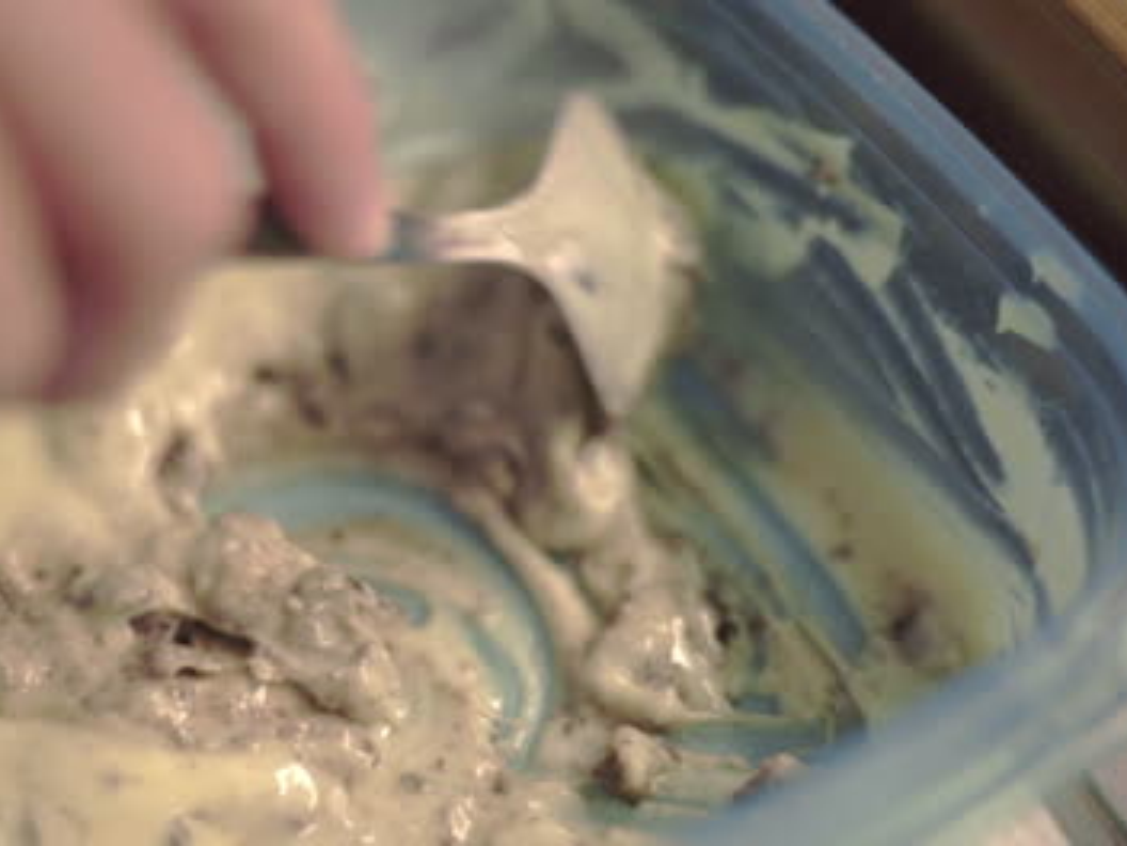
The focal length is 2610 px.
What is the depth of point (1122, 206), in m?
0.44
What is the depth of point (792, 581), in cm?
46.5
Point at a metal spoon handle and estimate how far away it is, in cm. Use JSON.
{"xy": [401, 238], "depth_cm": 43.0}
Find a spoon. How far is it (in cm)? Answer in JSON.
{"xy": [571, 248], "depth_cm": 46.4}
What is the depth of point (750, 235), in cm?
48.3
